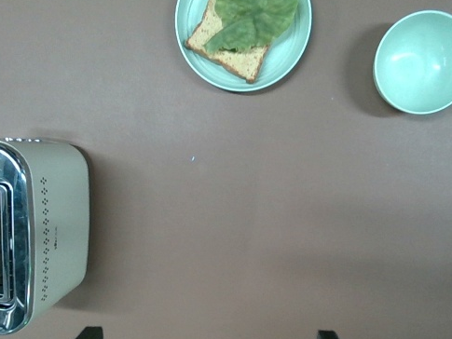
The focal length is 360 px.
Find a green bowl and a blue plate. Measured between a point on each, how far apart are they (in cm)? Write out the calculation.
Green bowl: at (426, 56), depth ≈ 52.3 cm
Blue plate: at (287, 50), depth ≈ 53.8 cm
Difference in the image plane ≈ 20.1 cm
Depth difference = 53.8 − 52.3 = 1.5 cm
Total distance = √(difference in the image plane² + depth difference²) = √(20.1² + 1.5²) = 20.2 cm
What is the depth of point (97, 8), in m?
0.55
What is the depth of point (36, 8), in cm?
55.5
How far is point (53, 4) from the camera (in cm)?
55.2
